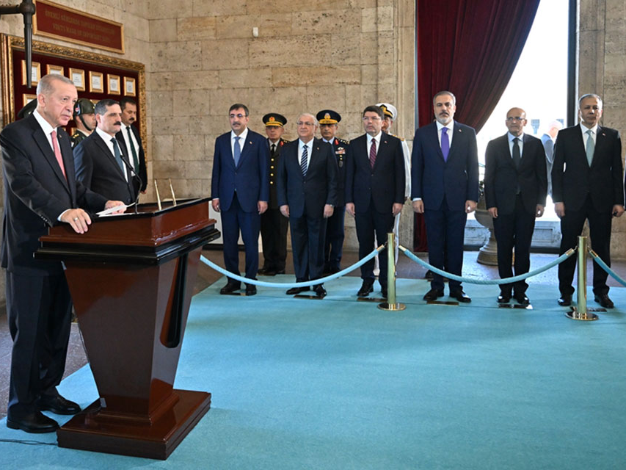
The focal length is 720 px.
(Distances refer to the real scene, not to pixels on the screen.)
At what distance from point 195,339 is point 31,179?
2.09 m

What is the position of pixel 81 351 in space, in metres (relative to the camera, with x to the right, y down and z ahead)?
(-1.48, 0.75, 4.58)

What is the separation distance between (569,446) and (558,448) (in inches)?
2.3

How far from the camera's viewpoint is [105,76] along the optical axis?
25.3ft

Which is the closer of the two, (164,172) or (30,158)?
(30,158)

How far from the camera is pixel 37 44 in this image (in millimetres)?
6372

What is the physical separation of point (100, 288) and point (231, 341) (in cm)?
201

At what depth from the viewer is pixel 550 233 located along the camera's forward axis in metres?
8.54

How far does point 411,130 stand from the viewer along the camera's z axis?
8.45 meters

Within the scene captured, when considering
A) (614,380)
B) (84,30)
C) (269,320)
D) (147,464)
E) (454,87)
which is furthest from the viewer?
(454,87)

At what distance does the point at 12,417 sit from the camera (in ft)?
10.6

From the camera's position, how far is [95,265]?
2850 mm

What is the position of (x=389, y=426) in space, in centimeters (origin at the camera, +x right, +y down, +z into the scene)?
(35, 88, 334)

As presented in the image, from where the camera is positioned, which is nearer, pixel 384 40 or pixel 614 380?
pixel 614 380

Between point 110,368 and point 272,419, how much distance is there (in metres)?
0.83

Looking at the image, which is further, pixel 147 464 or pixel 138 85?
pixel 138 85

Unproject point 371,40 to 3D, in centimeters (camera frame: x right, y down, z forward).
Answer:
(67, -224, 837)

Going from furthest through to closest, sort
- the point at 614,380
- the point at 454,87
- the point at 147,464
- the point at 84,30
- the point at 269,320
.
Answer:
the point at 454,87 → the point at 84,30 → the point at 269,320 → the point at 614,380 → the point at 147,464

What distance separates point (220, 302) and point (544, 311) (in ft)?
8.50

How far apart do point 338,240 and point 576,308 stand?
2.29 metres

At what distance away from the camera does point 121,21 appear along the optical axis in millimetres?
8131

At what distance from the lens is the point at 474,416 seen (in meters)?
3.47

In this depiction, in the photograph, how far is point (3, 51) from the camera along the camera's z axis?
5860 mm
